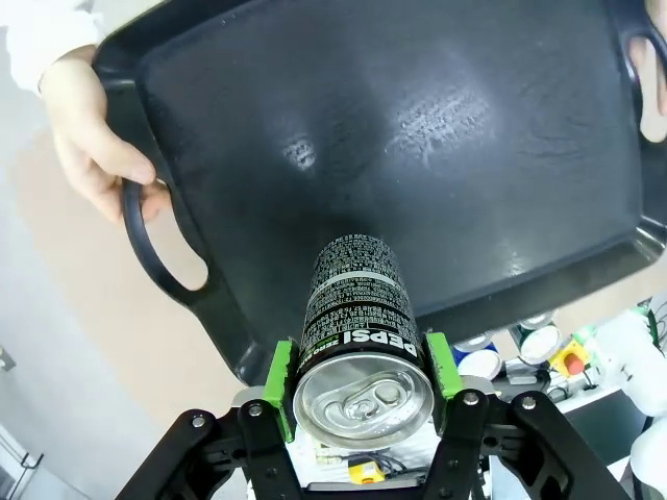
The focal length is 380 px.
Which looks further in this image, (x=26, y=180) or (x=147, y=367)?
(x=147, y=367)

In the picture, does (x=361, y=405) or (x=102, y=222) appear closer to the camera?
(x=361, y=405)

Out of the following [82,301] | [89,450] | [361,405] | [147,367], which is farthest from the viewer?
[89,450]

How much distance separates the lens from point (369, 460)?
0.855 metres

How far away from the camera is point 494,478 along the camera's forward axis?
2.833 ft

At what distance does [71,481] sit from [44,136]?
2.696 metres

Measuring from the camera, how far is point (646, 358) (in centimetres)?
55.9

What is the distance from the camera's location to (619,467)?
879 millimetres

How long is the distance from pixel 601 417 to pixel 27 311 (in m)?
2.250

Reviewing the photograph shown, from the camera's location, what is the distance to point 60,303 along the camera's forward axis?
4.310ft

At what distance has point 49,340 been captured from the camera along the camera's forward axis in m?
1.393

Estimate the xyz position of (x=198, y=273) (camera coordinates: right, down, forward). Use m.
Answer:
(-0.200, 0.008, 0.505)

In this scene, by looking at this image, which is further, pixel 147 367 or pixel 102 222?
pixel 147 367

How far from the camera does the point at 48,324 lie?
135.2cm

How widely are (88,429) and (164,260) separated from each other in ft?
6.259

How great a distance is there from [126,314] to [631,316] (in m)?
1.014

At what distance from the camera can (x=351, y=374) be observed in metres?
0.134

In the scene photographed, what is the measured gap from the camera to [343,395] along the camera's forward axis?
0.446 ft

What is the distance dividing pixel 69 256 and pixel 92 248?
56mm

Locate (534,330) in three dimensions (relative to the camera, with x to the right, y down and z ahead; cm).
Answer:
(21.1, 6.9, 36.9)

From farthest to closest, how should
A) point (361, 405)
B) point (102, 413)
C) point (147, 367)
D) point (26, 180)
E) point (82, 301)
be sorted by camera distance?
point (102, 413) → point (147, 367) → point (82, 301) → point (26, 180) → point (361, 405)

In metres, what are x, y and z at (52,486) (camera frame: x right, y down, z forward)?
(-2.163, 1.652, 1.857)

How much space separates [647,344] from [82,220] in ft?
3.461
